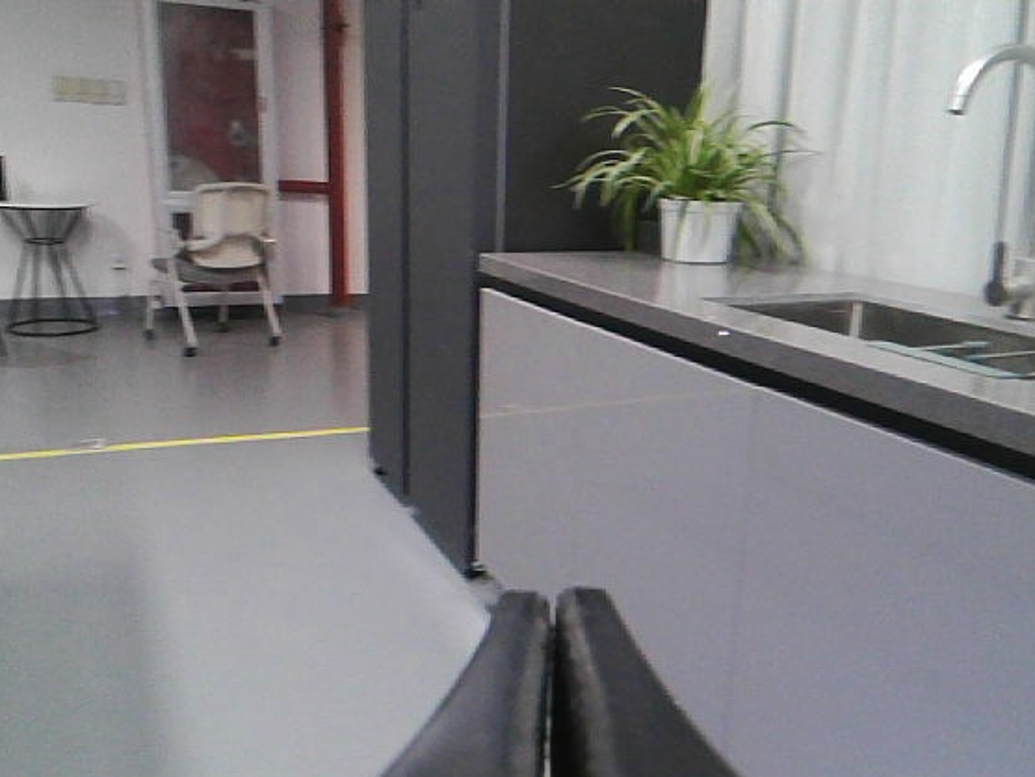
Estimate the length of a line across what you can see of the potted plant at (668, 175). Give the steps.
Real span ≈ 47.6 cm
Endpoints: (569, 179), (779, 171)
Span in pixels = √((779 − 569)² + (179 − 171)²) = 210 px
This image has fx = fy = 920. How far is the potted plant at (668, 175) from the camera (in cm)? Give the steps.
Depth = focal length × real span / span in pixels = 920 × 47.6 / 210 = 208.5 cm
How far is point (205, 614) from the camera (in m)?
2.11
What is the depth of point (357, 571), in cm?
235.1
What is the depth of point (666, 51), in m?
2.20
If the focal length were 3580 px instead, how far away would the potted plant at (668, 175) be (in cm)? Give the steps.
Depth = focal length × real span / span in pixels = 3580 × 47.6 / 210 = 811.5 cm
